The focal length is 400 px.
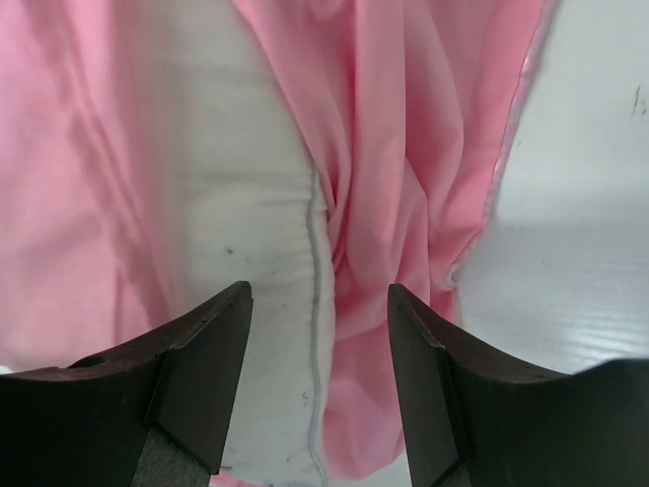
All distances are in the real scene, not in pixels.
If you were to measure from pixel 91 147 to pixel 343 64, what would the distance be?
10.0 cm

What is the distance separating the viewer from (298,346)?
0.585 feet

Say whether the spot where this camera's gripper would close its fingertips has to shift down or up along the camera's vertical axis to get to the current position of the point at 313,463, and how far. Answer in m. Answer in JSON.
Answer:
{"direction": "down", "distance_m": 0.098}

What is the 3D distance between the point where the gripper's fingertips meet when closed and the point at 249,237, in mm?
33

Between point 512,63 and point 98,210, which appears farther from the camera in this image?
point 512,63

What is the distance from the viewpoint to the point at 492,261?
24.3 cm

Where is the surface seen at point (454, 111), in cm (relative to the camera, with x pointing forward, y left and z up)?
(20.1, -6.1, 6.6)

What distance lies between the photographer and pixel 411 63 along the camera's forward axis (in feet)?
0.611

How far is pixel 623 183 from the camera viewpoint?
20.8 centimetres

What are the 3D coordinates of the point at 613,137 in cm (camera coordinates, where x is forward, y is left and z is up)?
(20.6, -14.6, 5.4)

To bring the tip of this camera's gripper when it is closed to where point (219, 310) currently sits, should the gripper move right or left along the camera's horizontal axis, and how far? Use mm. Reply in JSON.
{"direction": "left", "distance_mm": 26}

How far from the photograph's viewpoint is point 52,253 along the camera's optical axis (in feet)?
0.490

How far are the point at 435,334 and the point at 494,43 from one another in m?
0.182

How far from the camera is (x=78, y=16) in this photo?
128 millimetres

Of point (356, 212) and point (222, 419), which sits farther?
point (356, 212)

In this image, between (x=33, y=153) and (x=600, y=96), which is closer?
(x=33, y=153)

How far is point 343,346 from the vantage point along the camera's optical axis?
0.216m

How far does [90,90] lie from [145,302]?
2.99 inches

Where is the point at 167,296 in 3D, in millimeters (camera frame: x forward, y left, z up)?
(151, 63, -21)

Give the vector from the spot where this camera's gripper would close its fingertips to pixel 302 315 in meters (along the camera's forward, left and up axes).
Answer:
(0.024, 0.008, -0.013)

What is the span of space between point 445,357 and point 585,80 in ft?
0.652

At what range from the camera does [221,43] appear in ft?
0.448

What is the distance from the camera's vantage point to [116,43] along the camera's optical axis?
128 millimetres

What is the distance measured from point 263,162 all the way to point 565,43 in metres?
0.175

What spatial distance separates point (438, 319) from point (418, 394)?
0.066ft
